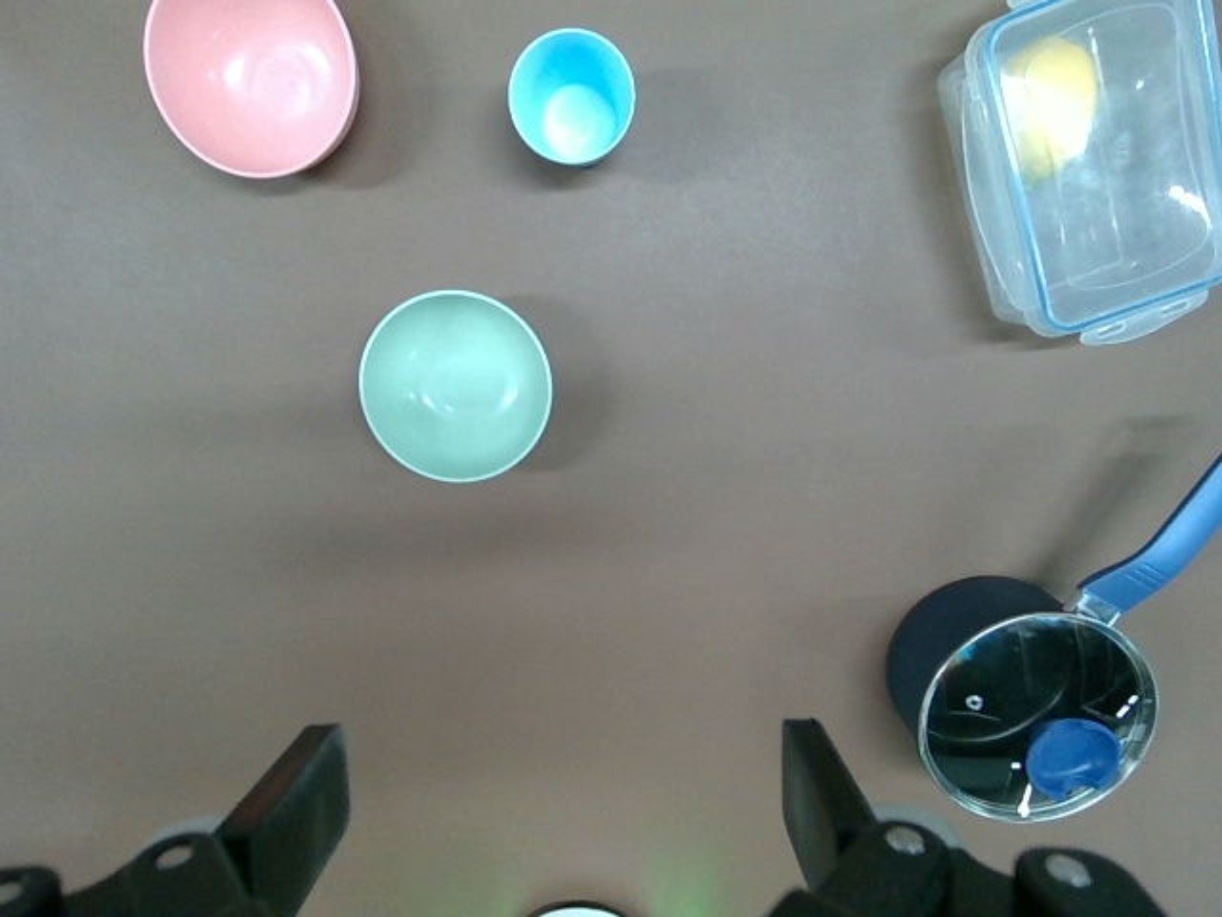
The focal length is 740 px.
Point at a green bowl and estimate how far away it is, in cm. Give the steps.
Location: (455, 373)
Opposite edges: (359, 386), (550, 386)
Apparent size = 550 − 359 = 191 px
Actual size ≈ 13.3 cm
Depth = focal length × actual size ÷ apparent size = 740 × 13.3 ÷ 191 = 51.5 cm
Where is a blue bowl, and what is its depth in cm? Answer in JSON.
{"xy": [569, 81], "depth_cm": 50.9}
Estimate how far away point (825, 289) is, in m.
0.547
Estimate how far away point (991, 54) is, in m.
0.443
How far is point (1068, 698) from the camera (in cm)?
54.3
